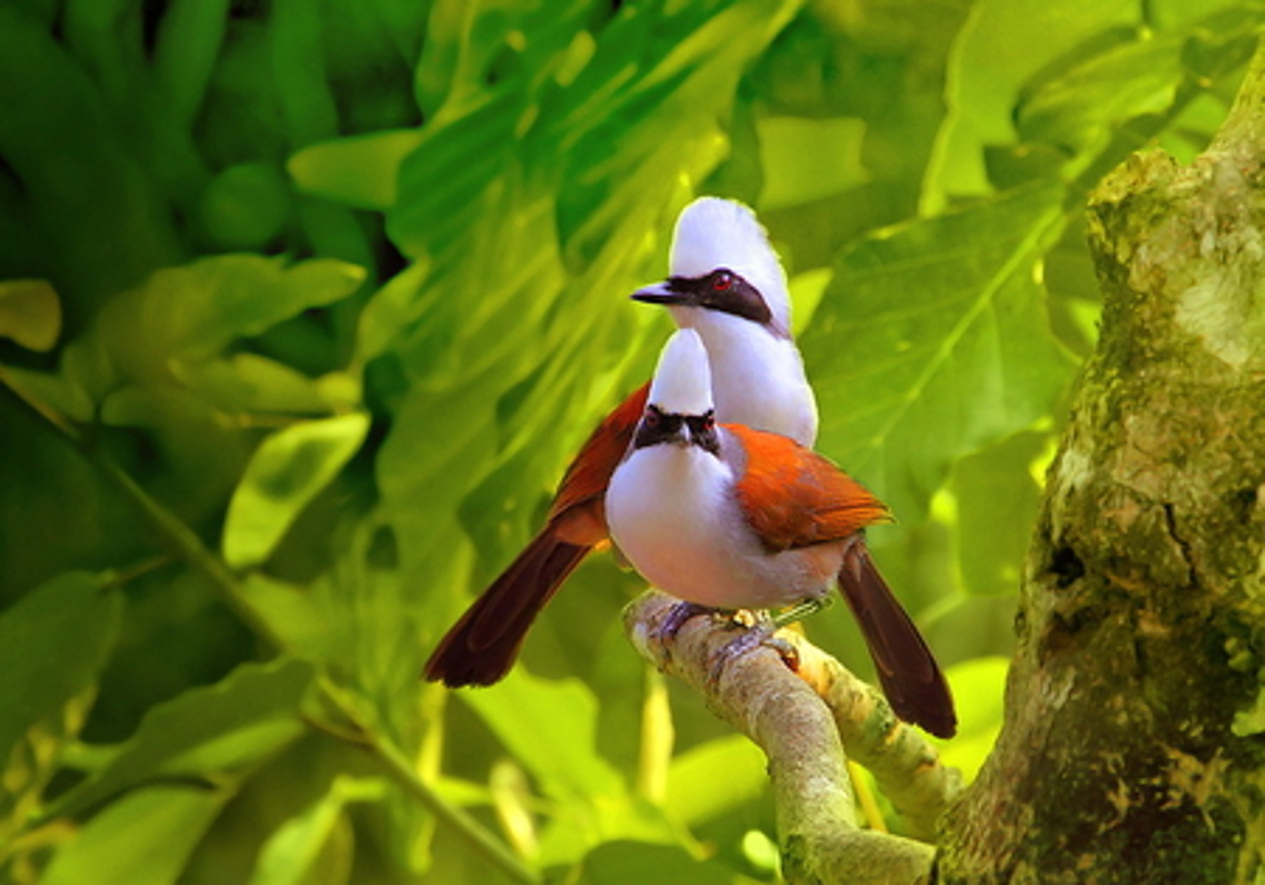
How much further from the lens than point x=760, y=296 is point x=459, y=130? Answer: 37.5cm
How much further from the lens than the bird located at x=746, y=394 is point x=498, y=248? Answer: 42.3cm
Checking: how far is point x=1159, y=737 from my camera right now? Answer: 86.6cm
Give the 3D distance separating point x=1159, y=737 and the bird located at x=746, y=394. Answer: 34.1cm
